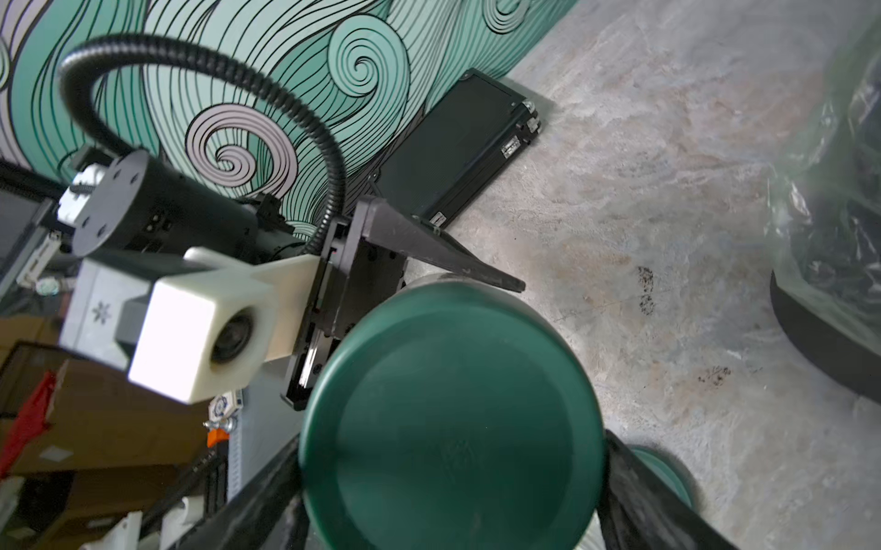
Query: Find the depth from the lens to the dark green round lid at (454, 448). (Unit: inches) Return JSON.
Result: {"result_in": 3.2}
